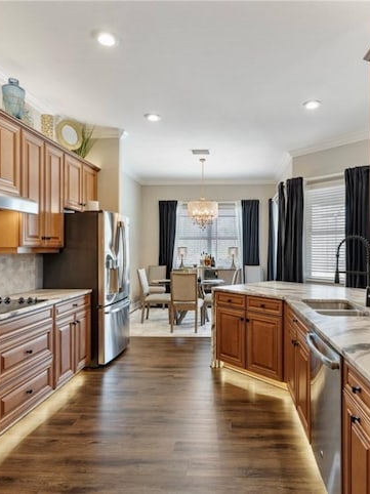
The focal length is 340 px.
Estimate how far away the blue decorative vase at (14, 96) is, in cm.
290.8
